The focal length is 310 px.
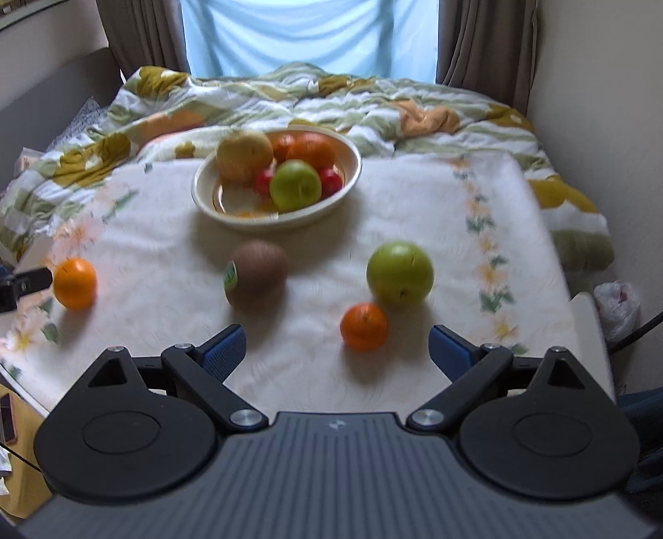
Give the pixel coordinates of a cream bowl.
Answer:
(232,211)

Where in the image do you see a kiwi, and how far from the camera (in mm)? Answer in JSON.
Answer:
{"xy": [257, 273], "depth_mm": 230}

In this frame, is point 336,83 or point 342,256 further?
point 336,83

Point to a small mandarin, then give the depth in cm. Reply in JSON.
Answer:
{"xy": [364, 327], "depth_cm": 21.0}

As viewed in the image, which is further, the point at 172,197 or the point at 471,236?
the point at 172,197

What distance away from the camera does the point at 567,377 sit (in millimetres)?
66

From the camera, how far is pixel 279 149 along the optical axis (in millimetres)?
363

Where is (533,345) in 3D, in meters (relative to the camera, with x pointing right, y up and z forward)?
(0.165, -0.076, 0.210)

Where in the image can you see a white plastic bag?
(617, 307)

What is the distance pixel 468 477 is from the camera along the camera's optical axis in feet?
0.12

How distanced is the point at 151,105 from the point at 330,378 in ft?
3.85

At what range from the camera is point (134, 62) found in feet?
3.71

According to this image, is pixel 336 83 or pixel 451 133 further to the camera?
pixel 336 83

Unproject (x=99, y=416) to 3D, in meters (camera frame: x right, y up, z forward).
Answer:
(-0.051, -0.035, 0.045)

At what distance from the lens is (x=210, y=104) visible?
33.59 inches

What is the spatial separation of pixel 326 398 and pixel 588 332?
220mm

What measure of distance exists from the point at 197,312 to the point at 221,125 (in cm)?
80.9

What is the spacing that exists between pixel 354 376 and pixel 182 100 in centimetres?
101.7

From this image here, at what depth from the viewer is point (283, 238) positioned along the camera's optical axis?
303 mm

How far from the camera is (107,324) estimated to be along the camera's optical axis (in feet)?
0.78

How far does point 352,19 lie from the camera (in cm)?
114.0

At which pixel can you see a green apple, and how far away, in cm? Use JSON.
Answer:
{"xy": [400, 273], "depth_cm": 22.1}
